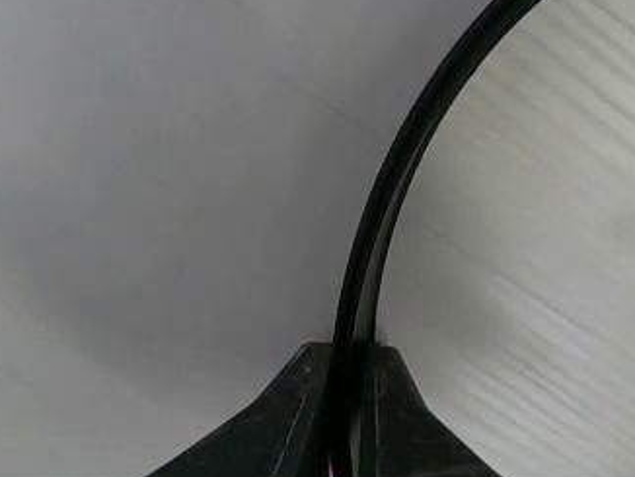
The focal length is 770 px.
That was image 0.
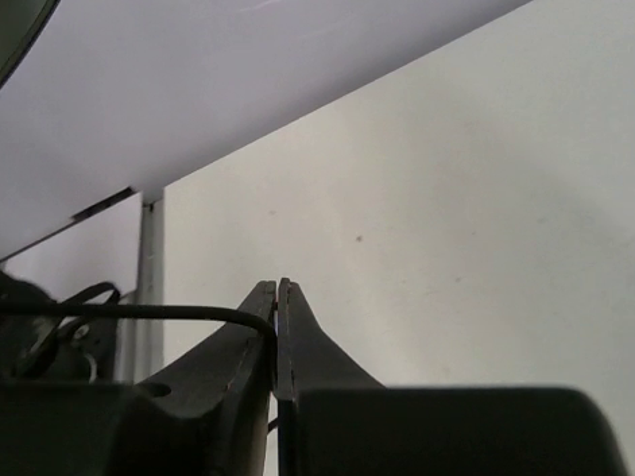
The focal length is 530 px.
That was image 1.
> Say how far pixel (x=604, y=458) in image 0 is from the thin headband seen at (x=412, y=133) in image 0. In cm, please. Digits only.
8.3
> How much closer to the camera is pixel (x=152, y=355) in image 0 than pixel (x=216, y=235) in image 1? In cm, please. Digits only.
42.2
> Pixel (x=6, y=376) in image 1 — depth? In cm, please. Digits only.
38.4
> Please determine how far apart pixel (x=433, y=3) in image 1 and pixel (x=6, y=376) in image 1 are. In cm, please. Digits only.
60.5
